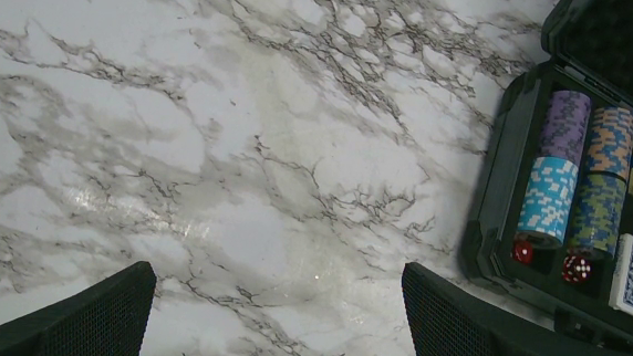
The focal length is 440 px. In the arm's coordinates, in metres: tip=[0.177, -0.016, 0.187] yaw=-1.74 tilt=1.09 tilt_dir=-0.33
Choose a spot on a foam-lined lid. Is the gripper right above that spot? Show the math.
Foam-lined lid: pixel (594, 30)
Where the gripper would land: (214, 289)
Error right in the image ≈ 0.325 m
Error up in the image ≈ 0.232 m
Image right, in the arm's axes = (cos(yaw), sin(yaw)) = (cos(-1.74), sin(-1.74)) = (-0.168, -0.986)
Image up, in the arm's axes = (-sin(yaw), cos(yaw)) = (0.986, -0.168)
Move = error right × image right + error up × image up = 0.325 × (-0.168, -0.986) + 0.232 × (0.986, -0.168) = (0.174, -0.359) m
Goal = tip + move = (0.177, -0.016) + (0.174, -0.359) = (0.351, -0.375) m
Distance to move = √(0.174² + (-0.359)²) = 0.399 m
Lined up (within 0.02 m)? 0.399 ≥ 0.02, so no
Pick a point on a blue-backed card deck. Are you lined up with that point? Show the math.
Blue-backed card deck: pixel (629, 290)
Where the gripper would land: (214, 289)
Error right in the image ≈ 0.334 m
Error up in the image ≈ -0.001 m
Image right, in the arm's axes = (cos(yaw), sin(yaw)) = (cos(-1.74), sin(-1.74)) = (-0.168, -0.986)
Image up, in the arm's axes = (-sin(yaw), cos(yaw)) = (0.986, -0.168)
Move = error right × image right + error up × image up = 0.334 × (-0.168, -0.986) + (-0.001) × (0.986, -0.168) = (-0.057, -0.329) m
Goal = tip + move = (0.177, -0.016) + (-0.057, -0.329) = (0.120, -0.345) m
Distance to move = √((-0.057)² + (-0.329)²) = 0.334 m
Lined up (within 0.02 m)? 0.334 ≥ 0.02, so no
